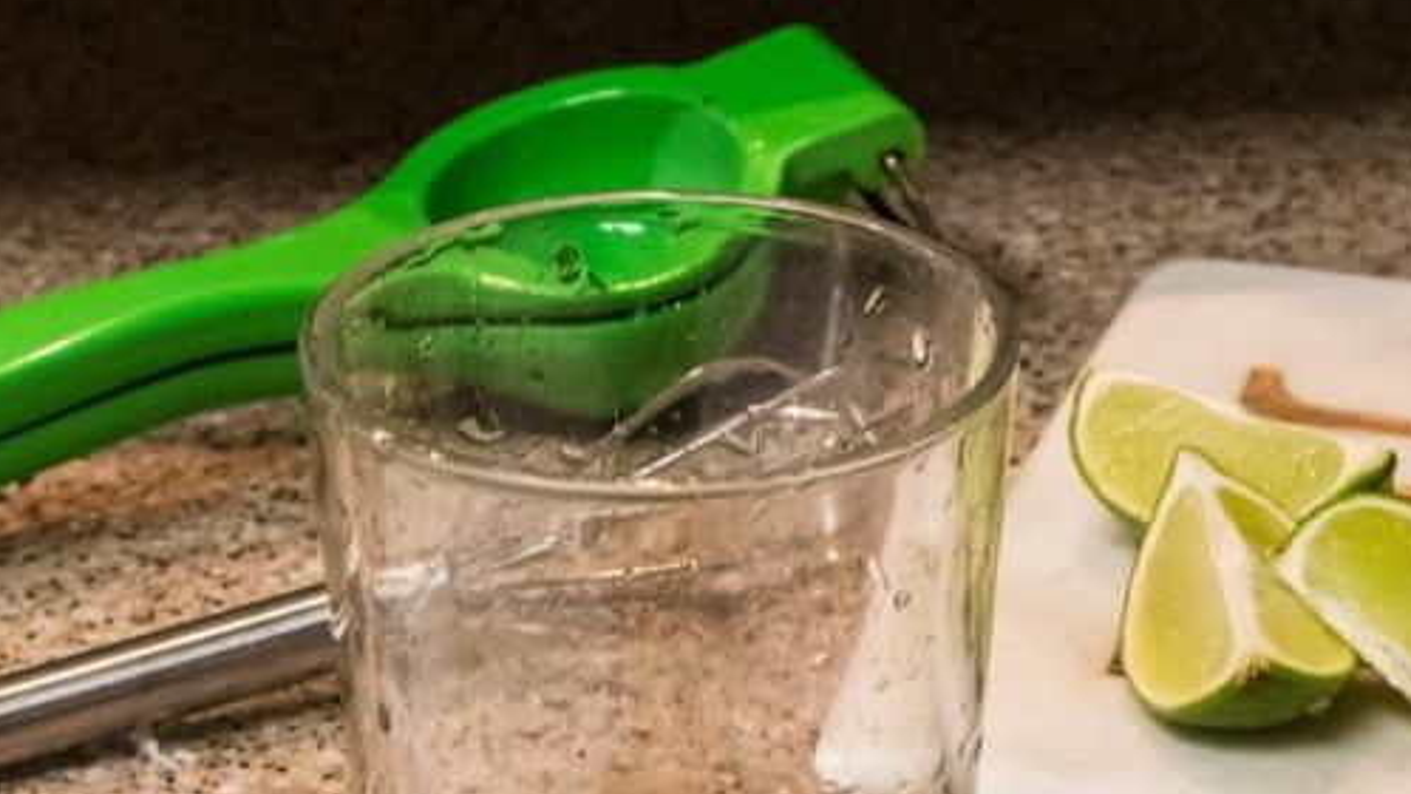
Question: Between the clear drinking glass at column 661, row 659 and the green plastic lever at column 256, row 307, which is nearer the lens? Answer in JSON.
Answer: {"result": "clear drinking glass"}

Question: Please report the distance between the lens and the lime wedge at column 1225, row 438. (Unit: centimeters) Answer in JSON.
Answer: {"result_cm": 75.0}

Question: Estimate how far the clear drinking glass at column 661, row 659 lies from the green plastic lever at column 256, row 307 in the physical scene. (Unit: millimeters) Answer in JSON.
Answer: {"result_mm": 145}

